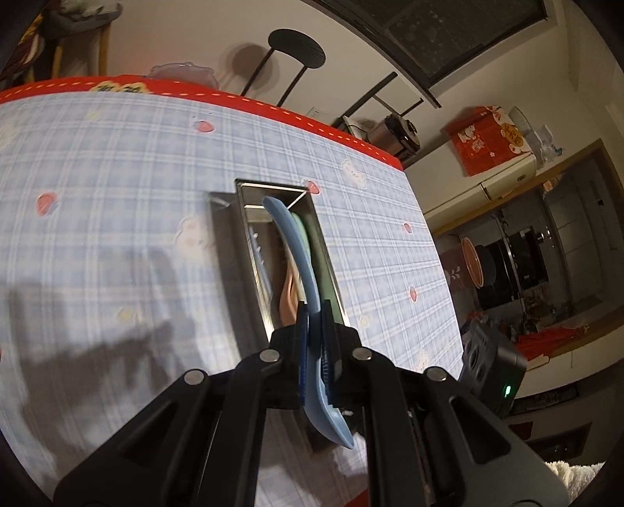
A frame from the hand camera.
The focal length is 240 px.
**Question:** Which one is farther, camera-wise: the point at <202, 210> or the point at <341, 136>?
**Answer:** the point at <341, 136>

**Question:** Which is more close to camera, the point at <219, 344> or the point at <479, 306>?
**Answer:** the point at <219, 344>

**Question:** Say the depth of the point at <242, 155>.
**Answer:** 29.4cm

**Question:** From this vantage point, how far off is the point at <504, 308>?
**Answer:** 251.6cm

